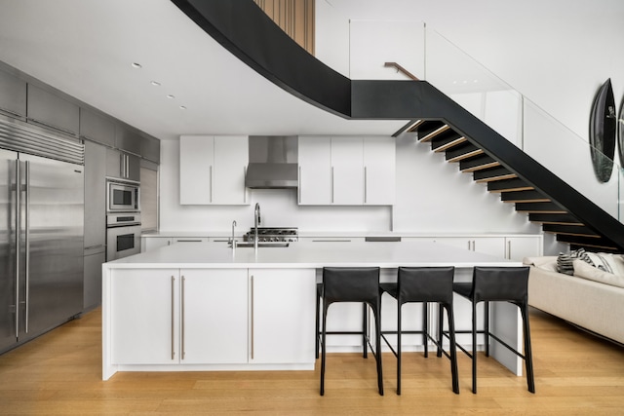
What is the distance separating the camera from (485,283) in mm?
2197

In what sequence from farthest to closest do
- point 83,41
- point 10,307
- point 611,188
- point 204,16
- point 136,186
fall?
point 136,186, point 611,188, point 10,307, point 83,41, point 204,16

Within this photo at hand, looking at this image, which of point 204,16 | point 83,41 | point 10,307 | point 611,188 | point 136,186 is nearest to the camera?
point 204,16

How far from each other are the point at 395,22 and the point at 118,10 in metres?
3.32

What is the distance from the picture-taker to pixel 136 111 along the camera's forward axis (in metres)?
3.90

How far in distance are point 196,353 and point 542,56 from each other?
6779 mm

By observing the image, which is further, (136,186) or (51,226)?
(136,186)

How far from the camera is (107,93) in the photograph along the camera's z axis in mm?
3268

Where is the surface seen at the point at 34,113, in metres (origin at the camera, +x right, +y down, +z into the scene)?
(-2.56, -0.87, 2.96)

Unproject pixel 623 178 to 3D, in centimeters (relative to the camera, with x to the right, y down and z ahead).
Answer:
(371, -35, 382)

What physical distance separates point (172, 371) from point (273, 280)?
1056mm

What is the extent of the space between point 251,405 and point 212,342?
56 centimetres

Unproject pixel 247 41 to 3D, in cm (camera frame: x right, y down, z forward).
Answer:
(-47, -120, 231)

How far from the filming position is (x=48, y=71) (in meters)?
2.77

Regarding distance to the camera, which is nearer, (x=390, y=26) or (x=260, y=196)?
(x=390, y=26)

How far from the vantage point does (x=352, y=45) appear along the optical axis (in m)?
4.05

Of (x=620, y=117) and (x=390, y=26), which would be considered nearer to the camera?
(x=390, y=26)

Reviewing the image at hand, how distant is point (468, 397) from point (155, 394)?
210 cm

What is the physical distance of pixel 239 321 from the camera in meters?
2.38

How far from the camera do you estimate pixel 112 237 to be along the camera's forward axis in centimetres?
412

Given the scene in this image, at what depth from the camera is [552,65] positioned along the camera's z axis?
5.51 m

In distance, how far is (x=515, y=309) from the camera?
242cm

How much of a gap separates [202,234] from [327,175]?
84.6 inches
